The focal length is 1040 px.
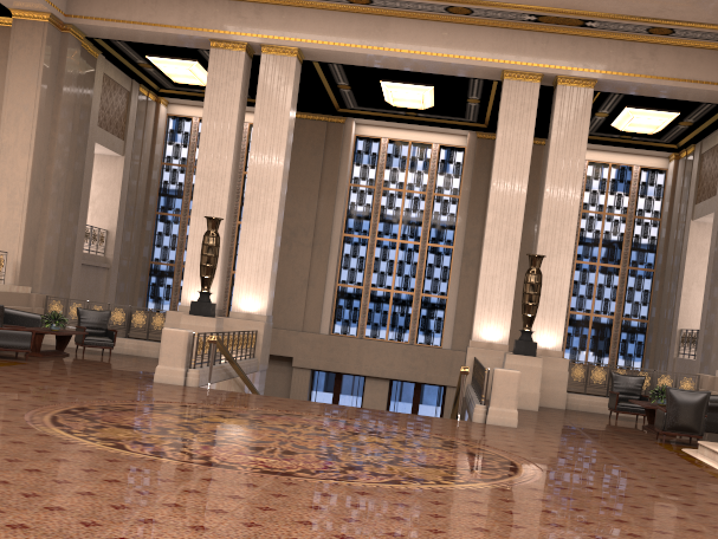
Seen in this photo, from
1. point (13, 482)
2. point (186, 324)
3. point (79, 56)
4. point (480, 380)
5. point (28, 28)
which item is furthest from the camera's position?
point (79, 56)

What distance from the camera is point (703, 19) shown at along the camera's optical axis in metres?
18.8

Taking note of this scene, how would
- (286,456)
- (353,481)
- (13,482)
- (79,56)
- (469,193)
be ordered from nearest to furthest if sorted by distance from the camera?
(13,482) → (353,481) → (286,456) → (79,56) → (469,193)

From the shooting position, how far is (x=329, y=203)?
27312 millimetres

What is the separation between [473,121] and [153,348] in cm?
1059

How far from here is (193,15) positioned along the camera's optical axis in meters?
20.7

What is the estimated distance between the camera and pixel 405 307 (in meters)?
27.6

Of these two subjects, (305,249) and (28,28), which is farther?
(305,249)

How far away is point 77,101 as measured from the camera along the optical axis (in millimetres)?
22199

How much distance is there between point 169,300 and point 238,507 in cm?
2179

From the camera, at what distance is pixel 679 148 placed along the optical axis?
26.2 meters

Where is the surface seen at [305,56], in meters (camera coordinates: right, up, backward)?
(-1.06, 4.27, -21.24)

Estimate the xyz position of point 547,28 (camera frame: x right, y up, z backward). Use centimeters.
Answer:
(359, 458, -2015)

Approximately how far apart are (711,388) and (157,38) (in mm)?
12839

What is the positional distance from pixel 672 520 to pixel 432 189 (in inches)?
782

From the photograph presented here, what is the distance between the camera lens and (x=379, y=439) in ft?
37.9

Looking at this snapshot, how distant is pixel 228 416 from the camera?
1201cm

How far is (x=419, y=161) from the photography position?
2779cm

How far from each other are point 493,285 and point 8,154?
9.67 m

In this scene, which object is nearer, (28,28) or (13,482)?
(13,482)

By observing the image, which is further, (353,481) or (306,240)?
(306,240)

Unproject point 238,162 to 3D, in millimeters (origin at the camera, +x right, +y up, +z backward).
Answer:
(-2431, 2145, -21254)

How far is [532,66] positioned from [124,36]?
820cm
